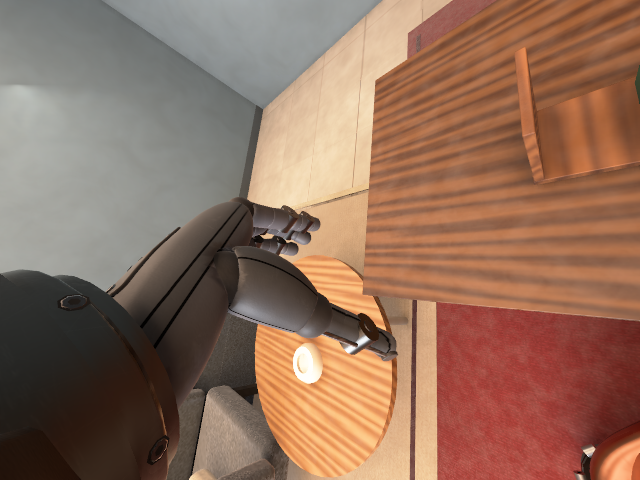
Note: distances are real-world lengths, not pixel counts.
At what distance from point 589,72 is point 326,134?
2.087 m

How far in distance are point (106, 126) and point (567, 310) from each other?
134.18 inches

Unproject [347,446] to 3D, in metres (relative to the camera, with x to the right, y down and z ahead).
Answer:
(0.110, 0.829, 0.948)

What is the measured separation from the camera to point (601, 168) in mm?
360

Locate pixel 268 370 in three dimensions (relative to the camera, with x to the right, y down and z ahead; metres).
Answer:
(-0.308, 0.779, 1.411)

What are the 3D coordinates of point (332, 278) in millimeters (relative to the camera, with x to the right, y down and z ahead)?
(64, 197, 1210)

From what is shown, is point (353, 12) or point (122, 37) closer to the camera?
point (353, 12)

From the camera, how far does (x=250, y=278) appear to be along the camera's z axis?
0.076 m

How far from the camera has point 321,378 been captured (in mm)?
1117

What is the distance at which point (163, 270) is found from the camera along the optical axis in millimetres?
64

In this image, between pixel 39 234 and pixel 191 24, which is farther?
pixel 191 24

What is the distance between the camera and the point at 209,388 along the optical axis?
190.9 cm

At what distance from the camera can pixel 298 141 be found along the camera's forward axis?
266.7 cm

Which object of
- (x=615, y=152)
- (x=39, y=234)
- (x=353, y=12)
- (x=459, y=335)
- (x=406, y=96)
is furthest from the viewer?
(x=353, y=12)

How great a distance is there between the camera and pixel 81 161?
219.0 cm

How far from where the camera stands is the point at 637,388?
0.757 metres

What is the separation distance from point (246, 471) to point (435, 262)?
1256mm

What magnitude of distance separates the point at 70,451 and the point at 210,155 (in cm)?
347.4

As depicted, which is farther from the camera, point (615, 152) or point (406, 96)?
point (406, 96)

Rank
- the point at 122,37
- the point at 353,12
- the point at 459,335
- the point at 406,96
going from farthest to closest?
the point at 122,37 > the point at 353,12 > the point at 459,335 > the point at 406,96

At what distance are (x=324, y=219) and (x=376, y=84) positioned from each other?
1289 millimetres

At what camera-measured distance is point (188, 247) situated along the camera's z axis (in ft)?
0.240

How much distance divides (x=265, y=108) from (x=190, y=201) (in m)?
1.868
